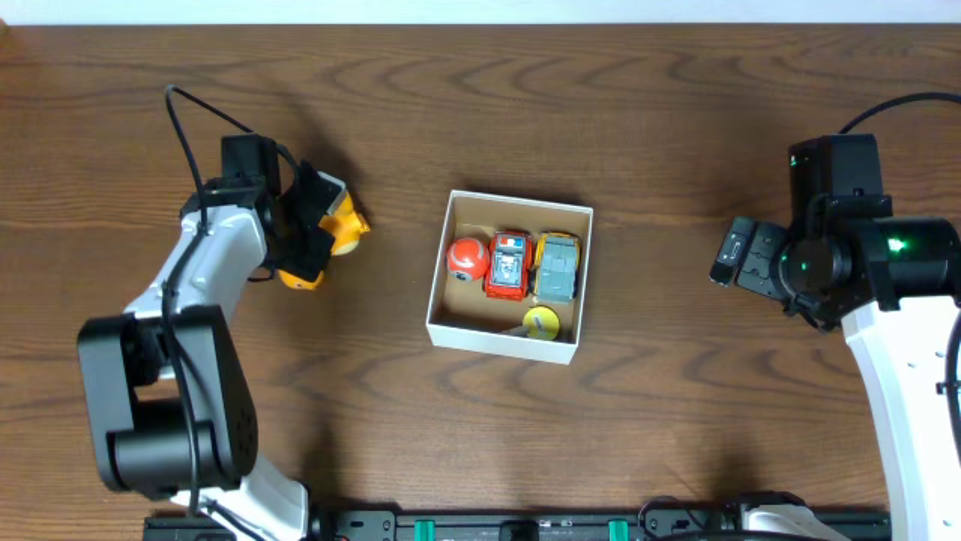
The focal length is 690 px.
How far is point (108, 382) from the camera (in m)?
0.455
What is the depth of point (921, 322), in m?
0.430
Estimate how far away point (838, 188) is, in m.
0.508
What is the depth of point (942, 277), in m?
0.439
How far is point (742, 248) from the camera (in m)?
0.655
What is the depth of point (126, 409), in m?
0.457
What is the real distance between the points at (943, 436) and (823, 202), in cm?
18.3
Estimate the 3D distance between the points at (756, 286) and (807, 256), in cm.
14.2
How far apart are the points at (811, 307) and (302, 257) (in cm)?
55.3
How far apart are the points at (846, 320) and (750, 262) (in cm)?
16.8
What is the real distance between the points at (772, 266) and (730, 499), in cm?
25.8
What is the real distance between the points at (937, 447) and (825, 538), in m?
0.215
